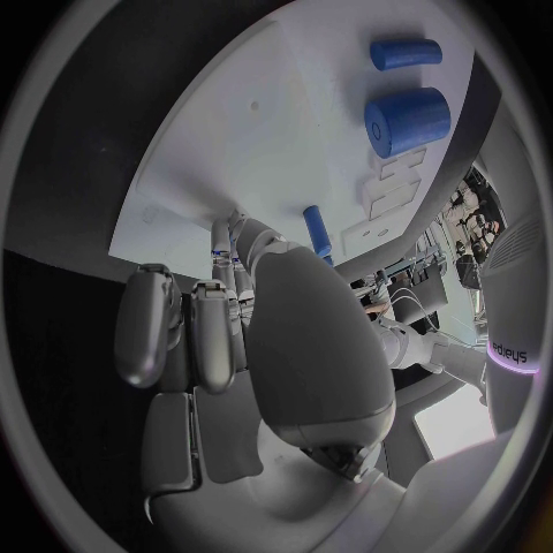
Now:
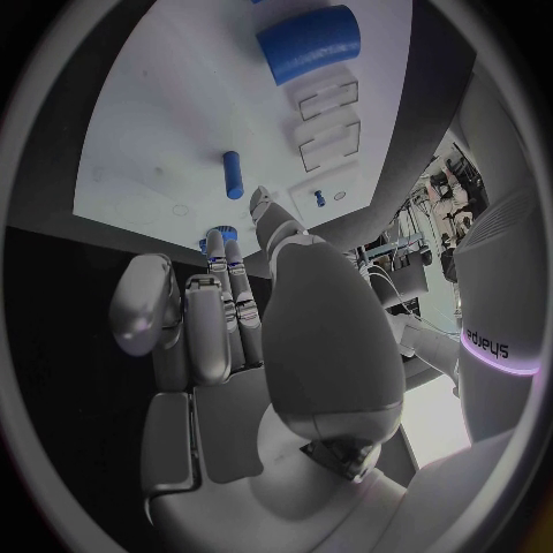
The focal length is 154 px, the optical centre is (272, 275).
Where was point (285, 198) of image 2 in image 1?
[337, 239]
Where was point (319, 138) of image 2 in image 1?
[387, 195]
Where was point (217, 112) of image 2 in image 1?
[308, 164]
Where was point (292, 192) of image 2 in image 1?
[345, 234]
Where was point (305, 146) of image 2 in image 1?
[376, 202]
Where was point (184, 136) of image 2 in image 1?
[268, 184]
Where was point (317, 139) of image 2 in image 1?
[387, 196]
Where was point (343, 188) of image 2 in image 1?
[387, 226]
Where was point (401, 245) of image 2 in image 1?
[418, 260]
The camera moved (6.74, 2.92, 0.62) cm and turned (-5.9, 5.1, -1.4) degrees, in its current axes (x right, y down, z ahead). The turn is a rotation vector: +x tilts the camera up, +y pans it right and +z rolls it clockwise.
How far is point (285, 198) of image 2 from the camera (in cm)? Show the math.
Match in image 1: (337, 239)
Lens distortion: too large to triangulate
Depth by eye: about 23.5 cm
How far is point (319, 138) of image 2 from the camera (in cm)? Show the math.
Match in image 1: (387, 195)
Lens distortion: too large to triangulate
Depth by eye: about 12.7 cm
